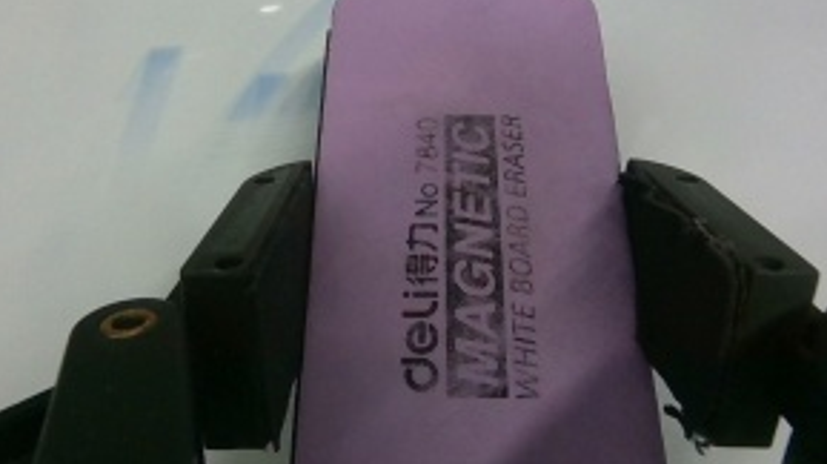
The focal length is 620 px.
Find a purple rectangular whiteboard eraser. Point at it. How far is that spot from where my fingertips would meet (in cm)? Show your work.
Where the fingertips would meet: pixel (462, 230), depth ≈ 11.4 cm
Purple rectangular whiteboard eraser: pixel (479, 413), depth ≈ 7.8 cm
Ahead = object depth − fingertip depth = 7.8 − 11.4 = -3.6 cm
Right of the fingertips ≈ -0.1 cm
Down from the fingertips ≈ 2.1 cm
Total distance = √(ahead² + right² + down²) = √((-3.6)² + (-0.1)² + 2.1²) = 4.2 cm
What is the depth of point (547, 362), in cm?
8.1
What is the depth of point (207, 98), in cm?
14.6
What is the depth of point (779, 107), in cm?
14.2
